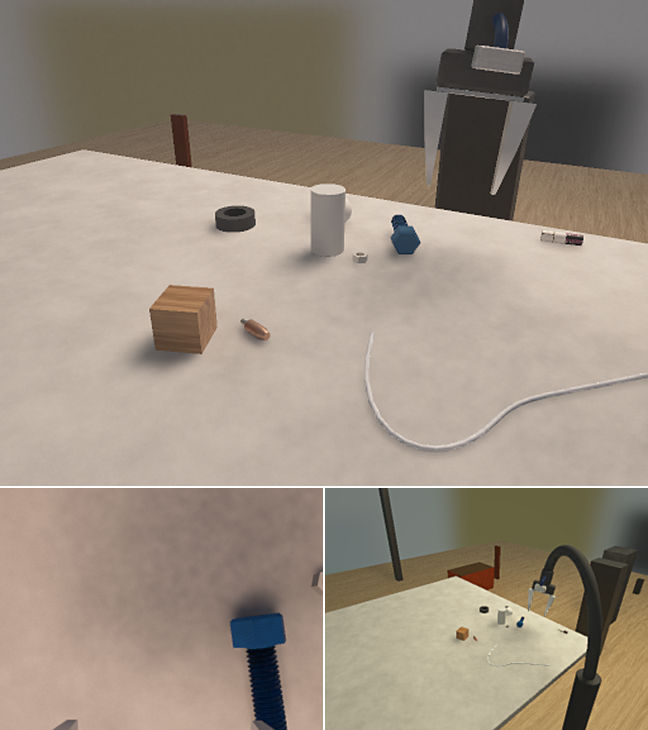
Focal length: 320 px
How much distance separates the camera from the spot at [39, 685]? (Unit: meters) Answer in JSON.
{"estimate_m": 0.208}
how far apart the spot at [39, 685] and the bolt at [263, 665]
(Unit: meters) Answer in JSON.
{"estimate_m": 0.142}
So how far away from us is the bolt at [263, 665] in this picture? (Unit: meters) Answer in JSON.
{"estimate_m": 0.197}
